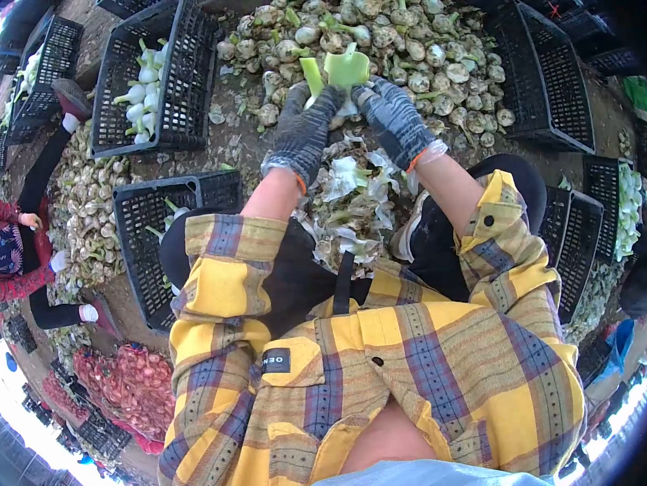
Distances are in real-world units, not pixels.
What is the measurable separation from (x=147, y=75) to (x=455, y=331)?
914 mm

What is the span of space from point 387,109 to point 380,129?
2.3cm

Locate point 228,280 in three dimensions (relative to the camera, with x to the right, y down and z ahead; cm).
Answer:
(-9.5, 3.8, 23.7)

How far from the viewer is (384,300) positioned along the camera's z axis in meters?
0.357

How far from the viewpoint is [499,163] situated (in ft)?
0.973

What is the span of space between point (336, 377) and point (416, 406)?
9.0 cm

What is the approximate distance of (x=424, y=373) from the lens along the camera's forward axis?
0.652 feet

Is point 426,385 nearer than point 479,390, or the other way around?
point 479,390

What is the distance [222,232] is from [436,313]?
9.99 inches

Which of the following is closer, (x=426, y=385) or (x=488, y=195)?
(x=426, y=385)

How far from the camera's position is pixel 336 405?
191mm

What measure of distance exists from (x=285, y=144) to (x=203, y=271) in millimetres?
162

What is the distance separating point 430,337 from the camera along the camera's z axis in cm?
22.9

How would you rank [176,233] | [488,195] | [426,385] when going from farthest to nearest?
[176,233]
[488,195]
[426,385]

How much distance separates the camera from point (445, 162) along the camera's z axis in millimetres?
233

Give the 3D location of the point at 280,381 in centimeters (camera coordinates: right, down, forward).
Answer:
(-3.8, 13.0, 20.6)

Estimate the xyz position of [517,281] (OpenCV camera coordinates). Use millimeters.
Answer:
(208, 40, 203)

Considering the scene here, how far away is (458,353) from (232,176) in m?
0.604

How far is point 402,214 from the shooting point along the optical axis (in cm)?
68.2

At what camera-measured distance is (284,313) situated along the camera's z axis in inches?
15.60

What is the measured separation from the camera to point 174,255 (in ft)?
0.910

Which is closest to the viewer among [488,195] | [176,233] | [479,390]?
[479,390]
